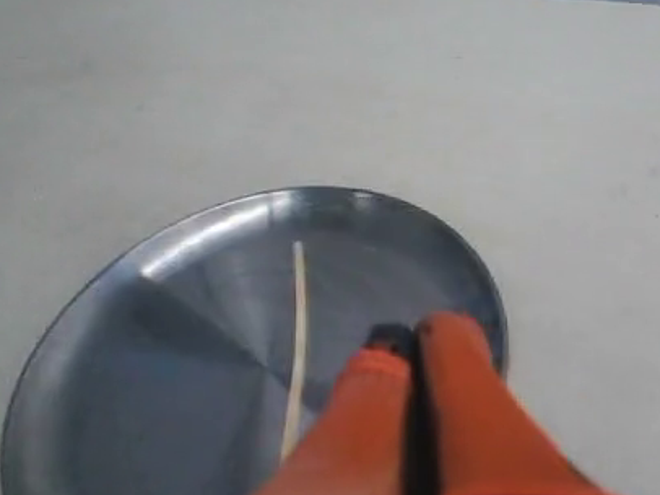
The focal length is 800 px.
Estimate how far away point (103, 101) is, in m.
0.67
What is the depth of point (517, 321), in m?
0.43
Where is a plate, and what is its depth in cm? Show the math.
Location: (145, 416)
Edge pixels: (2, 488), (454, 231)
Apparent span = √((454 - 2)² + (488 - 231)²) = 520 px
True span ≈ 25.7 cm
Depth = focal length × true span / apparent span = 800 × 25.7 / 520 = 39.5 cm
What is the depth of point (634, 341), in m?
0.41
